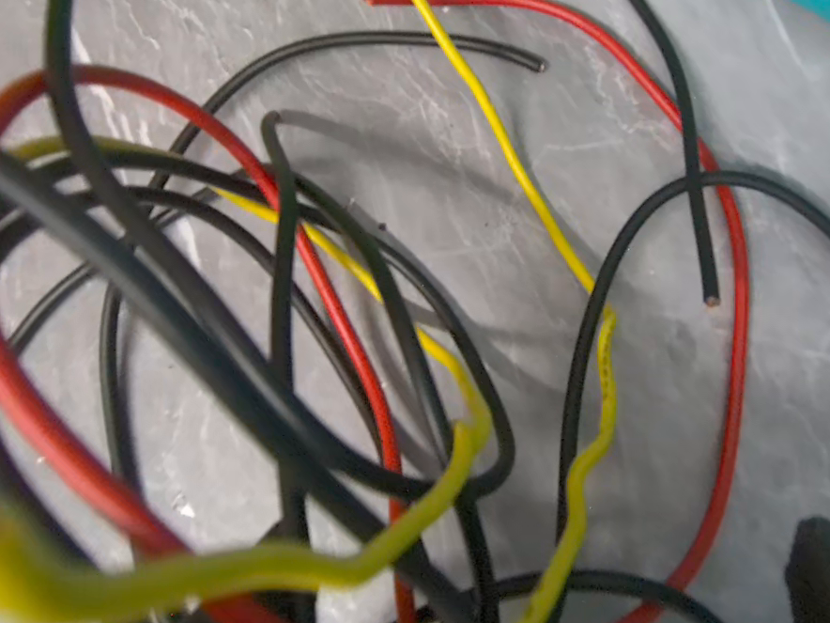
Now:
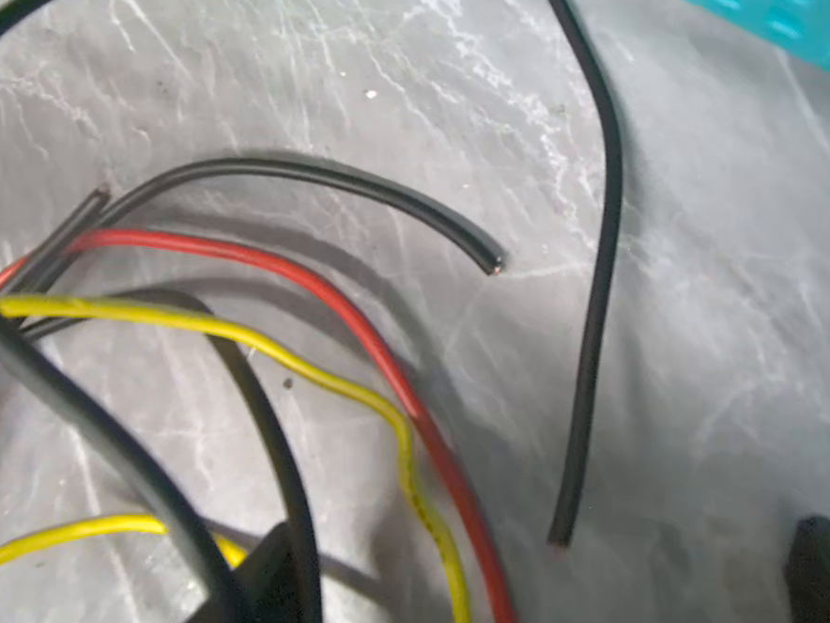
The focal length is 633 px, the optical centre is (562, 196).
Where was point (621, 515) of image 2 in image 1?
[647, 317]
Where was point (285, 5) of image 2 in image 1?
out of view
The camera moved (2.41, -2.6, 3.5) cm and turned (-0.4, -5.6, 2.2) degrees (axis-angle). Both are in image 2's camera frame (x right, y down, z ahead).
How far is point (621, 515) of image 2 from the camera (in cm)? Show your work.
Match in image 1: (647, 317)
Lens distortion: small, but non-square pixels can throw off triangulation
Depth by eye ≈ 10.5 cm
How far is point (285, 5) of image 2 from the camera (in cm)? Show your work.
Match in image 1: out of view, so can't triangulate
Depth by eye ≈ 14.3 cm
